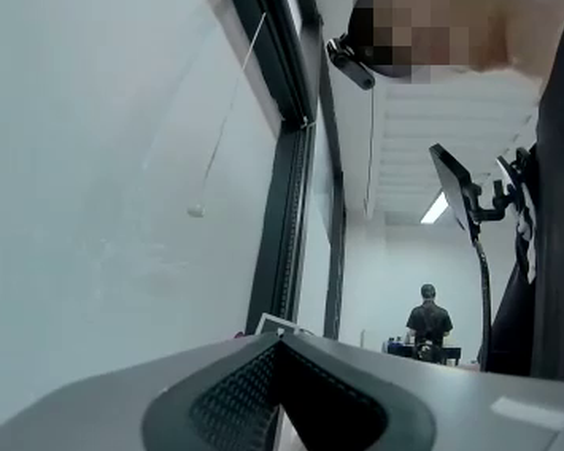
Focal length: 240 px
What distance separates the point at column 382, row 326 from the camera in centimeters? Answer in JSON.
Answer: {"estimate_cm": 303.6}
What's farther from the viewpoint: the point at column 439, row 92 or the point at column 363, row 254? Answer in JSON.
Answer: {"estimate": "point at column 363, row 254"}
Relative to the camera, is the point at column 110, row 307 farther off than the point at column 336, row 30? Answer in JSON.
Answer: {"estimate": false}
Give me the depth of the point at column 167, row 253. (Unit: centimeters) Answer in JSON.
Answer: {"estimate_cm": 30.8}
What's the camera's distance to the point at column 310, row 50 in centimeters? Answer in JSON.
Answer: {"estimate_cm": 95.6}
